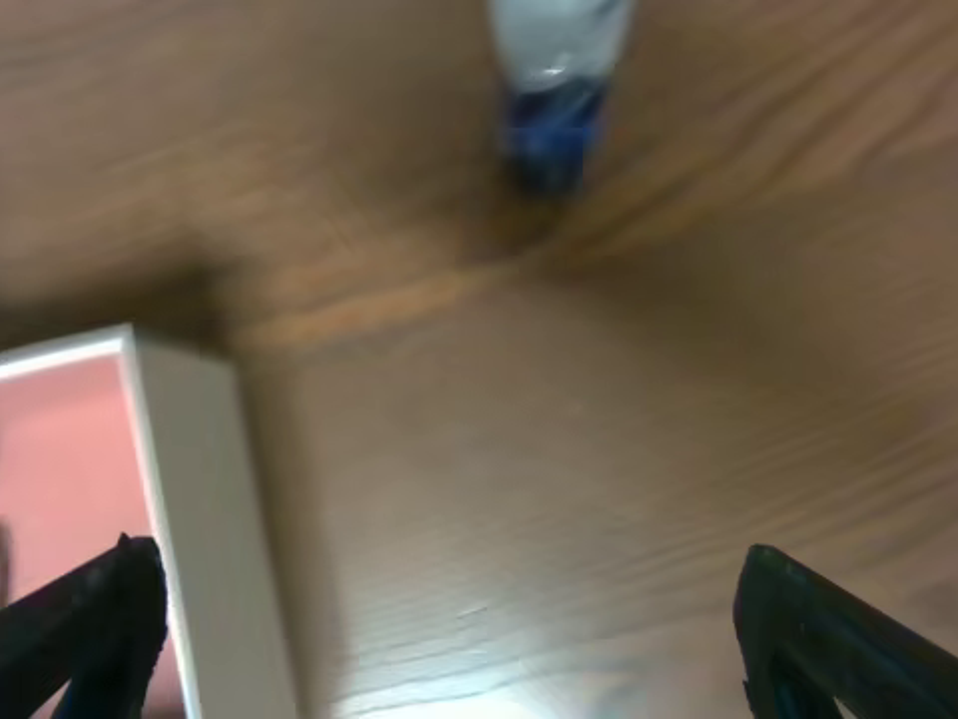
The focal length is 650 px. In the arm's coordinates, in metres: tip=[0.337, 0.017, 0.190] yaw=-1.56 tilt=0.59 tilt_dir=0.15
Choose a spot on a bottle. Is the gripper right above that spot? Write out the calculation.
Bottle: at (559, 36)
Going straight down, the gripper lands at: (494, 504)
Error right in the picture ≈ 0.026 m
Error up in the picture ≈ 0.152 m
Picture right, in the arm's axes = (cos(yaw), sin(yaw)) = (cos(-1.56), sin(-1.56)) = (0.011, -1.000)
Picture up, in the arm's axes = (-sin(yaw), cos(yaw)) = (1.000, 0.011)
Move = error right * picture right + error up * picture up = 0.026 * (0.011, -1.000) + 0.152 * (1.000, 0.011) = (0.152, -0.024) m
New position = tip + move = (0.337, 0.017) + (0.152, -0.024) = (0.489, -0.007) m
Length of the move = sqrt(0.152^2 + (-0.024)^2) = 0.154 m
Lined up (within 0.02 m)? 0.154 >= 0.02, so no
